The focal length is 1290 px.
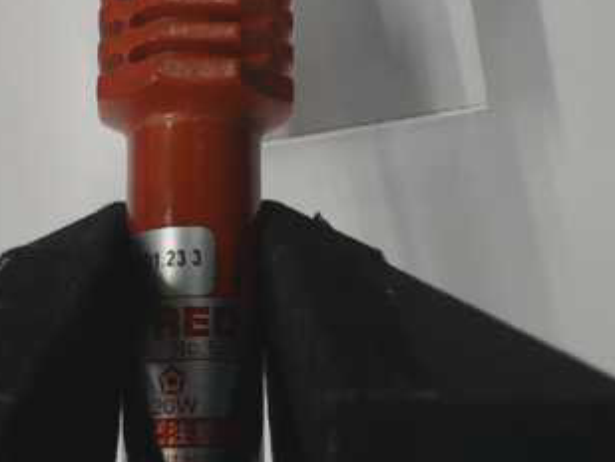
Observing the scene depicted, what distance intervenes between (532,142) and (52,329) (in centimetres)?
12.4

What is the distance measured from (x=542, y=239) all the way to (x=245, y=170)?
72 mm

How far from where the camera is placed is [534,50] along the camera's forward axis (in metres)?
0.210

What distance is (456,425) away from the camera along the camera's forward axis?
0.262 feet

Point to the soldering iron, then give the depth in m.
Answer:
[186,84], 0.150 m

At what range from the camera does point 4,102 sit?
21.1 centimetres

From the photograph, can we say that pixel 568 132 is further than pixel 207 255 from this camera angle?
Yes

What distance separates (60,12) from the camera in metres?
0.211

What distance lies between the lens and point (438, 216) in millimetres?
210

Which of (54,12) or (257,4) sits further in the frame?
(54,12)

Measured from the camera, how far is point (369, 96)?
0.626 feet

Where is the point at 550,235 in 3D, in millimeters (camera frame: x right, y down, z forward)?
(39, 1, 210)

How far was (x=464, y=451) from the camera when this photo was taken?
0.078 meters

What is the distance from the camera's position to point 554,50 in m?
0.210

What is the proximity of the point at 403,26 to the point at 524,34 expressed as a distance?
0.091 ft

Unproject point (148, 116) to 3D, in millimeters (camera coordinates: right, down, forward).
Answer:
(-19, -14, 153)

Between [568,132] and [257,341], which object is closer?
[257,341]

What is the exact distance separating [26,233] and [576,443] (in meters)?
0.147
